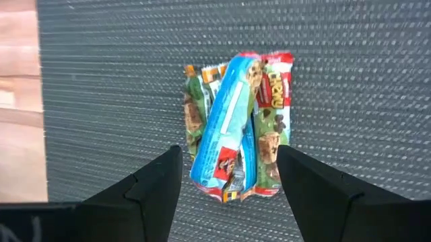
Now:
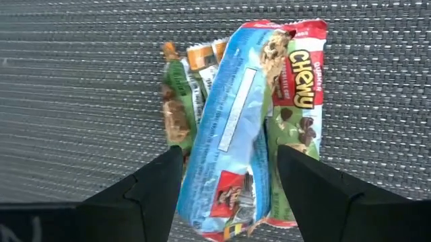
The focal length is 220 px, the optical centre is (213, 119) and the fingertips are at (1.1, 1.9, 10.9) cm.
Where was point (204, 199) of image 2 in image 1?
[209, 165]
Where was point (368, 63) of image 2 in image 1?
[321, 80]
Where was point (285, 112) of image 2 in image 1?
[266, 112]
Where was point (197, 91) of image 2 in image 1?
[207, 96]
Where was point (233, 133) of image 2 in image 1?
[229, 122]
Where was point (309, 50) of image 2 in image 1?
[280, 71]
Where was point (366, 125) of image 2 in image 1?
[323, 122]
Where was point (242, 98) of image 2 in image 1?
[235, 100]
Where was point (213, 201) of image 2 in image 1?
[216, 166]
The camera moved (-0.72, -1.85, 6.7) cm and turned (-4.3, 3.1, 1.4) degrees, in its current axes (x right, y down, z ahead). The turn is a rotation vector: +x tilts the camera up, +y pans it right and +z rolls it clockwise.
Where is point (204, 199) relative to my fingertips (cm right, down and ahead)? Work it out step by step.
Same point in image 1: (209, 165)
Lens distortion: small
With the camera's turn undone = (209, 165) rotated by (4.3, -3.1, -1.4) degrees = (198, 148)
Disparity in y = 148 − 199 = -51 px
Pixels from centre = 148 − 119 = 29 px
Depth = (focal length × move down − pixels from centre × move ahead) / disparity = (220 × (-1.85) − 29 × 6.7) / (-51) = (-407 − 194.3) / (-51) = -601.3 / (-51) = 11.8 cm
Right of the camera = (x − centre x) × depth / focal length = (204 − 213) × 11.8 / 220 = -0.5 cm
Down from the camera = (y − centre y) × depth / focal length = (199 − 119) × 11.8 / 220 = 4.3 cm
From the fingertips = (right, down, depth) − fingertips = (-0.5, 4.3, 11.8) − (1.1, 1.9, 10.9) = (-1.6, 2.4, 0.9) cm
If I closed now, would that point be between the fingertips? no
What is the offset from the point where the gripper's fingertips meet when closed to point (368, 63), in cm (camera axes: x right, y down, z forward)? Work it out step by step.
Same point in image 1: (321, 80)
Lens distortion: small
With the camera's turn undone = (321, 80) rotated by (4.3, -3.1, -1.4) degrees = (307, 61)
Disparity in x = 307 − 368 = -61 px
Pixels from centre = 307 − 213 = 94 px
Depth = (focal length × move right − pixels from centre × move ahead) / disparity = (220 × (-0.72) − 94 × 6.7) / (-61) = (-158.4 − 629.8) / (-61) = -788.2 / (-61) = 12.9 cm
Right of the camera = (x − centre x) × depth / focal length = (368 − 213) × 12.9 / 220 = 9.1 cm
Down from the camera = (y − centre y) × depth / focal length = (63 − 119) × 12.9 / 220 = -3.3 cm
From the fingertips = (right, down, depth) − fingertips = (9.1, -3.3, 12.9) − (1.1, 1.9, 10.9) = (8.0, -5.2, 2.0) cm
If I closed now, would that point be between the fingertips? no
